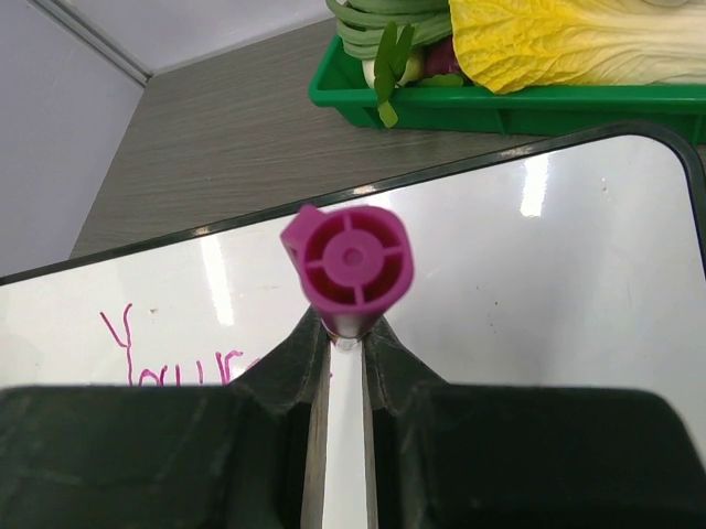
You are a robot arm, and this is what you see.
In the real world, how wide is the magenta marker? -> 1.7cm
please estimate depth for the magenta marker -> 6.1cm
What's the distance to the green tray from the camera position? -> 29.0cm
